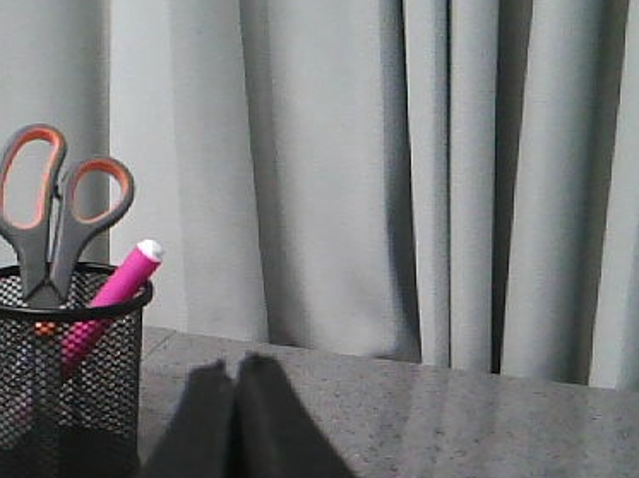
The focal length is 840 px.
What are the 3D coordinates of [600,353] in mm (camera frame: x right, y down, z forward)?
(195, 79, 617)

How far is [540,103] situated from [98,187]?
346 mm

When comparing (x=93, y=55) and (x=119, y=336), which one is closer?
(x=119, y=336)

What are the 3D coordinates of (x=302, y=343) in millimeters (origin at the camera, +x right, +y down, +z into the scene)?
(-14, 83, 677)

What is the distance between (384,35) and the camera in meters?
0.599

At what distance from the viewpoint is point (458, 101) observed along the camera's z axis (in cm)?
59.1

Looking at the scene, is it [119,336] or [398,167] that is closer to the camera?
[119,336]

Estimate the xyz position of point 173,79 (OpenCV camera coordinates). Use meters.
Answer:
(-0.106, -0.116, 0.600)

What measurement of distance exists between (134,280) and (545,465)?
0.800ft

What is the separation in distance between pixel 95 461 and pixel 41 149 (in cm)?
32.8

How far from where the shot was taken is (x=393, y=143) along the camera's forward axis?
2.036 ft

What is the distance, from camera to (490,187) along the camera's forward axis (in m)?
0.608

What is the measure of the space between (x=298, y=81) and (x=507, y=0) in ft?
0.516

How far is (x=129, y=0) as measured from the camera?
611 mm

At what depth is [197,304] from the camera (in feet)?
2.113

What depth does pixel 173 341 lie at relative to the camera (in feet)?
2.041

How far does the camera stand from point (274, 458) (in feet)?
0.283

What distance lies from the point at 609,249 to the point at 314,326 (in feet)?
0.731

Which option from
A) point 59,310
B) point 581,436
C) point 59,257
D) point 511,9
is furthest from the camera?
point 511,9

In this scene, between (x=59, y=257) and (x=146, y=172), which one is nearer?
(x=59, y=257)

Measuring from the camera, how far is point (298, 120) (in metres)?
0.636

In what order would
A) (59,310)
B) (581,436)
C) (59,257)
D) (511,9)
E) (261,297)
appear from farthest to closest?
1. (261,297)
2. (511,9)
3. (581,436)
4. (59,257)
5. (59,310)

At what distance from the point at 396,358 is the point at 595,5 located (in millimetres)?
292
